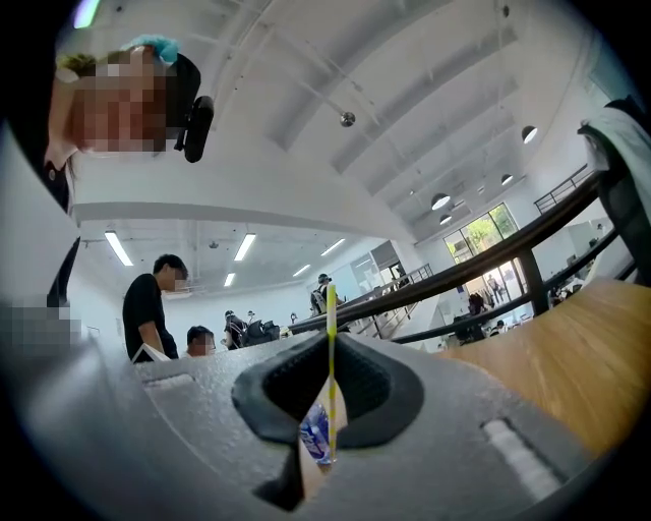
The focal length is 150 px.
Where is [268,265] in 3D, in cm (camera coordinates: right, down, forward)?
(-221.6, 28.1, 550.6)

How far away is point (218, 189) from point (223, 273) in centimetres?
497.5

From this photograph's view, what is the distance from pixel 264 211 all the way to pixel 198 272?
16.319 feet

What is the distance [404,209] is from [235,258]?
18.970 feet

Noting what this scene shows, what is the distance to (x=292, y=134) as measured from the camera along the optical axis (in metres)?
2.115

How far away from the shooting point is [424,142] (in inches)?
120.76

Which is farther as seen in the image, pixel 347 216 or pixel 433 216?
pixel 433 216

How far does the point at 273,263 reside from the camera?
18.155 ft

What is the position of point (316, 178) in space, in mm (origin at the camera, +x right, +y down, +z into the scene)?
(-198, -1440, 2627)

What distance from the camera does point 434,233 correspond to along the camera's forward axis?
5.539m

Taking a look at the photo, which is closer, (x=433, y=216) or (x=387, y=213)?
(x=387, y=213)

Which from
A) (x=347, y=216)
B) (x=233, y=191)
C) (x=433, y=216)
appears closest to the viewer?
(x=233, y=191)

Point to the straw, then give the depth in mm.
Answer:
[331, 310], 104 mm

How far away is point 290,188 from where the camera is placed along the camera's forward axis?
6.666 ft

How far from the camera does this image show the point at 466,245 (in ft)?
15.724

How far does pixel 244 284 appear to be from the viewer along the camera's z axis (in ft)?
18.352

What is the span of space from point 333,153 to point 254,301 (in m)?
5.440

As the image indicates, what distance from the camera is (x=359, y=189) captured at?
385.4cm
